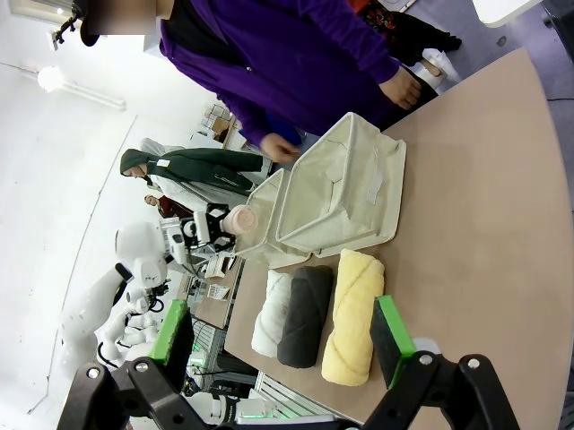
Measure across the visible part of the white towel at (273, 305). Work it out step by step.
Real span: about 20.9 cm
Endpoints: (263, 355), (280, 273)
Apparent span = sqrt((280 - 263)^2 + (355 - 273)^2) = 84 px
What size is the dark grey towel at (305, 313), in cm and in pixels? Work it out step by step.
Real span: about 20.9 cm
Endpoints: (294, 366), (316, 267)
Apparent span = sqrt((316 - 294)^2 + (366 - 267)^2) = 101 px
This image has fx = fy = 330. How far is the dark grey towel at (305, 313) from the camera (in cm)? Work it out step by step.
Distance = focal length * real span / apparent span = 330 * 20.9 / 101 = 68.3 cm
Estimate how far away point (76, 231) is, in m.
4.660
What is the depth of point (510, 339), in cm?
29.6
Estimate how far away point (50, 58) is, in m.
3.768
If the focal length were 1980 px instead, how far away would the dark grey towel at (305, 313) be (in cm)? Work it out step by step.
Distance = focal length * real span / apparent span = 1980 * 20.9 / 101 = 409.7 cm
